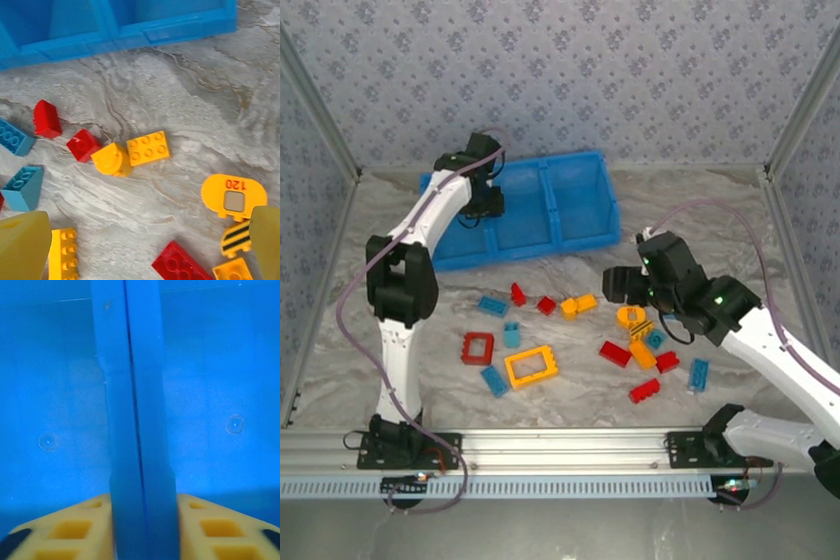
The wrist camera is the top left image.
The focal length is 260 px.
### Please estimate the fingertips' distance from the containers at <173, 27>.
Around 26.6 centimeters, I'd say.

